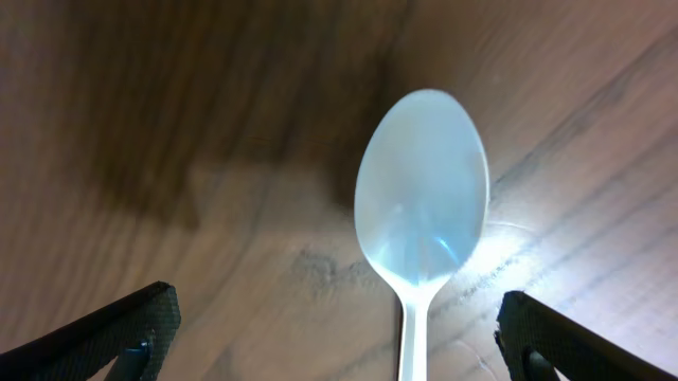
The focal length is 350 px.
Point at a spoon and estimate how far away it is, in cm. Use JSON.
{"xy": [422, 188], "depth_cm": 9.6}
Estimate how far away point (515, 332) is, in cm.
8.8
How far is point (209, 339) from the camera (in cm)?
13.0
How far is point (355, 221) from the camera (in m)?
0.110
